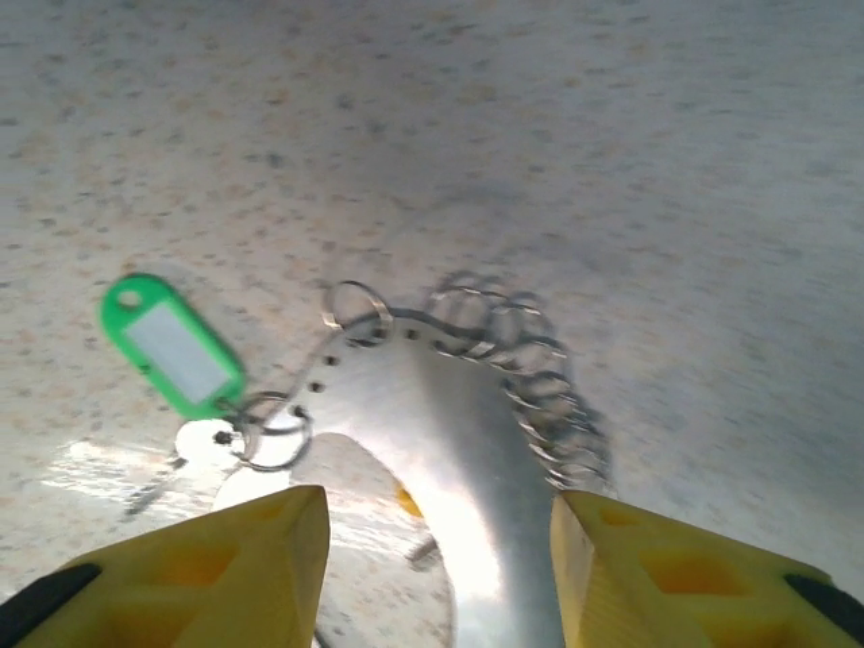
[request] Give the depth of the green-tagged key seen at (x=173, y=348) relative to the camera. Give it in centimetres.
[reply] It's 15.5 cm away.
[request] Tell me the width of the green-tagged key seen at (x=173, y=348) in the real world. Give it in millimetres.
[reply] Best guess: 23 mm.
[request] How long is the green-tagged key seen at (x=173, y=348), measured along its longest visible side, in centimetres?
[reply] That's around 5.0 cm.
